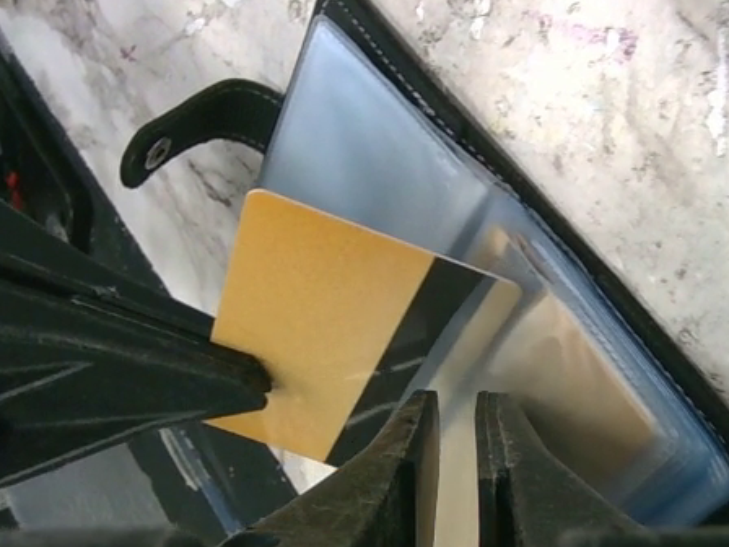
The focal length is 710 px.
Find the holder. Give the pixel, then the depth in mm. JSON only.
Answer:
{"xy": [716, 435], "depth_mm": 112}

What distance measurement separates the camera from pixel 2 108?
0.402m

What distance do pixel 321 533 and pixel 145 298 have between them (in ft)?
0.332

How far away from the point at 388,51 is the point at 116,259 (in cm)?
23.2

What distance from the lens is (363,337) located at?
0.503ft

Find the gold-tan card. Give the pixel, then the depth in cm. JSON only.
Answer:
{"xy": [321, 319], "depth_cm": 15.2}

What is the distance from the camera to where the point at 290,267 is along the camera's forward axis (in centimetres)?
14.6

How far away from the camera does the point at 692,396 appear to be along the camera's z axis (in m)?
0.116

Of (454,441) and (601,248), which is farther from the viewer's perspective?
(454,441)

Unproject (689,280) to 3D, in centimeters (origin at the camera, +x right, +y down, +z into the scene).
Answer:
(5.8, 0.1, 11.9)

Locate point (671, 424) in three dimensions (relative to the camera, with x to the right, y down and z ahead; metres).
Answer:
(0.054, 0.026, 0.116)

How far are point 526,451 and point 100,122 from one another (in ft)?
0.920

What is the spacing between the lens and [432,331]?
148 mm

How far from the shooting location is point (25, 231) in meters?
0.166

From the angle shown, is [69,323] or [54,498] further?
[54,498]

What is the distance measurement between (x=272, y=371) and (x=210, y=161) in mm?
114

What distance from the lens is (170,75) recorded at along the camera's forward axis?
267 mm

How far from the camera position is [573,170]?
0.135 metres

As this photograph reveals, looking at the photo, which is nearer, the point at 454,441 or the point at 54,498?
the point at 454,441
